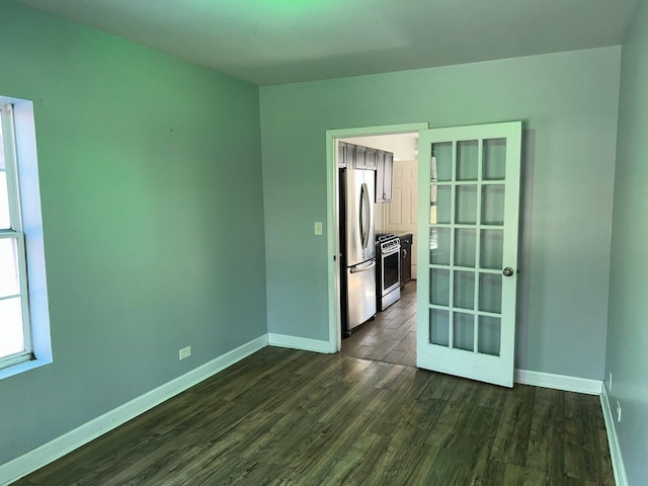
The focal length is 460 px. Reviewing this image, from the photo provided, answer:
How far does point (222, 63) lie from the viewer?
3.60 meters

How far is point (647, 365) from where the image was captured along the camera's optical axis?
1.87 m

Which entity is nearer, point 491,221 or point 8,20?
point 8,20

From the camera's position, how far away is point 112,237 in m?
3.01

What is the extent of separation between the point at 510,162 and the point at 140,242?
2.76 metres

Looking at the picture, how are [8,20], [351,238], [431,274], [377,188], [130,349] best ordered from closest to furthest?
[8,20], [130,349], [431,274], [351,238], [377,188]

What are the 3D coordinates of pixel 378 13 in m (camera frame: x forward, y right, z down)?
(2.58, 0.30, -1.29)

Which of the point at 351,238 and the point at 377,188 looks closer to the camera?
the point at 351,238

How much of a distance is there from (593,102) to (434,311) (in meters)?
2.01

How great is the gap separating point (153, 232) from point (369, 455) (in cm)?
210

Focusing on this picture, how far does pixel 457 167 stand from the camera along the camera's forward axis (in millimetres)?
3744

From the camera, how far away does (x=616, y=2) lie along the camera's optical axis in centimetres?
244

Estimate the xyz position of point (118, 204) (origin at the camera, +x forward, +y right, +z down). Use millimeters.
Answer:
(3051, -1363, -259)

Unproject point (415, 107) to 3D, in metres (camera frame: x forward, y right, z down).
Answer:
(3.88, 0.77, -1.14)

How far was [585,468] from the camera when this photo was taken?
101 inches

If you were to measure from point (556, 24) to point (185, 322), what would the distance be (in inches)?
130

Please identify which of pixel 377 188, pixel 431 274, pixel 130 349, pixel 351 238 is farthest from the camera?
pixel 377 188

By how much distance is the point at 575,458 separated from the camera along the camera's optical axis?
8.75 feet

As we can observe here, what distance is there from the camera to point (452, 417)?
3.18m

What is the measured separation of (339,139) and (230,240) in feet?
4.61

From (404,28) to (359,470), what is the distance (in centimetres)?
264

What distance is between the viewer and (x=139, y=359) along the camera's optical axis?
3266mm

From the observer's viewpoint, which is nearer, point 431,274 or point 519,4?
point 519,4
